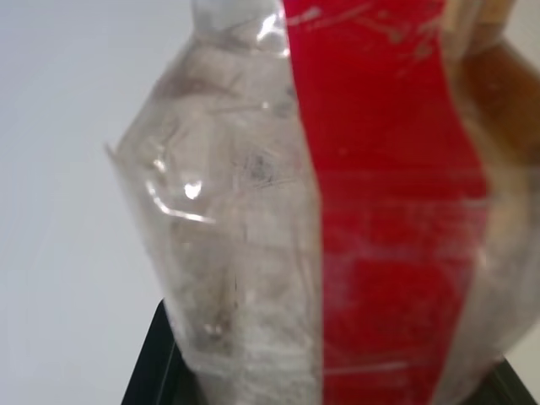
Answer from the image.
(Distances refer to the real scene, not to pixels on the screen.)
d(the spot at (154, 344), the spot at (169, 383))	8 millimeters.
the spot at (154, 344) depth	66 millimeters.
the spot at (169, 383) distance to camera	62 millimeters.
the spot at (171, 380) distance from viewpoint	63 millimeters.
